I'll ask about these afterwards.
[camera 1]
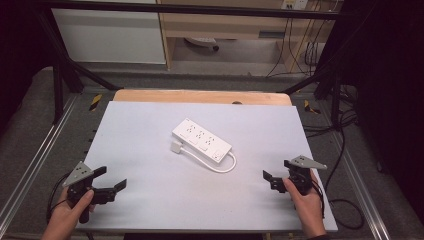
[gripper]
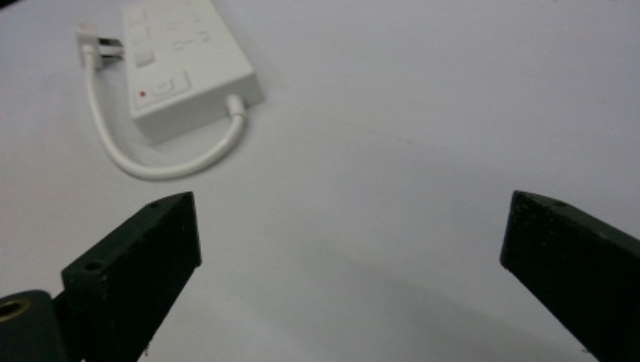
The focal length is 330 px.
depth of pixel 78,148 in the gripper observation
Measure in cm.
23.5 cm

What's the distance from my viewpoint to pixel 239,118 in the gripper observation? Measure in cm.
21.1 cm

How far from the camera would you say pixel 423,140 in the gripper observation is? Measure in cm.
18.9 cm

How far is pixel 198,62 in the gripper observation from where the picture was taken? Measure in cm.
23.7 cm

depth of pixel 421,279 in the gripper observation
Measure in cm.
14.0 cm

